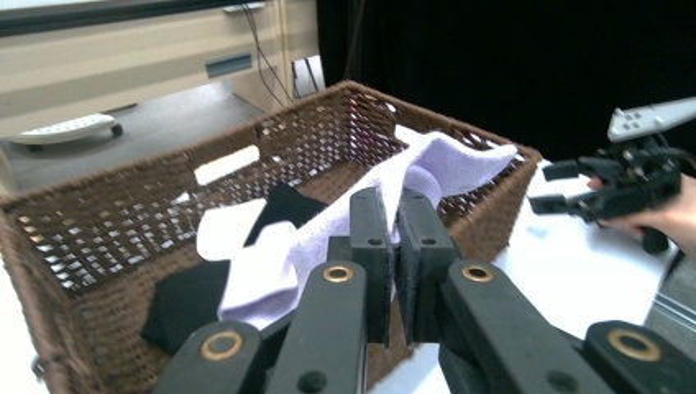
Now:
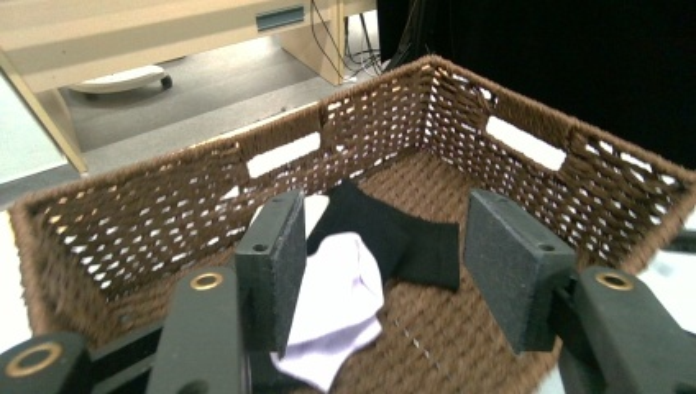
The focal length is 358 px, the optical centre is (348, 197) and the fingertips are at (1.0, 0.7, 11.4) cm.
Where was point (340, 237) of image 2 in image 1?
[276, 225]
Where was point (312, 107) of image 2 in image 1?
[248, 123]
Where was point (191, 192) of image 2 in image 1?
[145, 197]
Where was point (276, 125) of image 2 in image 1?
[218, 138]
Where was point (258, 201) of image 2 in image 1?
[206, 205]
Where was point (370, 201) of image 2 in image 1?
[302, 196]
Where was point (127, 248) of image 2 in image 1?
[88, 249]
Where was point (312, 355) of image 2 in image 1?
[255, 318]
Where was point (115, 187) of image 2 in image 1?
[79, 191]
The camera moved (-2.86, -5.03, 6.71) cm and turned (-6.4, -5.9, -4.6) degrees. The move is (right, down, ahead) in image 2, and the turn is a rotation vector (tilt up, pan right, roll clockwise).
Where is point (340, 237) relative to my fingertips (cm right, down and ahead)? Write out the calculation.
In image 1: (276, 225)
Lens distortion: small
Corrected for the turn = (276, 225) rotated by (6.4, 5.9, 4.6) degrees = (313, 181)
Shift in y = 181 - 237 = -56 px
Pixels from centre = 181 - 197 = -16 px
Depth = (focal length * move down - pixels from centre * move ahead) / shift = (358 * (-5.03) - (-16) * 6.71) / (-56) = (-1800.74 - (-107.36)) / (-56) = -1693.38 / (-56) = 30.2 cm
Right of the camera = (x - centre x) * depth / focal length = (340 - 348) * 30.2 / 358 = -0.7 cm
Down from the camera = (y - centre y) * depth / focal length = (237 - 197) * 30.2 / 358 = 3.4 cm
From the fingertips = (right, down, depth) - fingertips = (-0.7, 3.4, 30.2) - (1.0, 0.7, 11.4) = (-1.7, 2.7, 18.8) cm
Is that point where the fingertips would close? no
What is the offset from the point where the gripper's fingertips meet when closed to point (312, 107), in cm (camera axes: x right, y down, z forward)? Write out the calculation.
In image 1: (248, 123)
Lens distortion: small
Corrected for the turn = (248, 123) rotated by (6.4, 5.9, 4.6) degrees = (292, 76)
Shift in y = 76 - 107 = -31 px
Pixels from centre = 76 - 197 = -121 px
Depth = (focal length * move down - pixels from centre * move ahead) / shift = (358 * (-5.03) - (-121) * 6.71) / (-31) = (-1800.74 - (-811.91)) / (-31) = -988.83 / (-31) = 31.9 cm
Right of the camera = (x - centre x) * depth / focal length = (312 - 348) * 31.9 / 358 = -3.2 cm
Down from the camera = (y - centre y) * depth / focal length = (107 - 197) * 31.9 / 358 = -8.0 cm
From the fingertips = (right, down, depth) - fingertips = (-3.2, -8.0, 31.9) - (1.0, 0.7, 11.4) = (-4.2, -8.7, 20.5) cm
Is that point where the fingertips would close? no
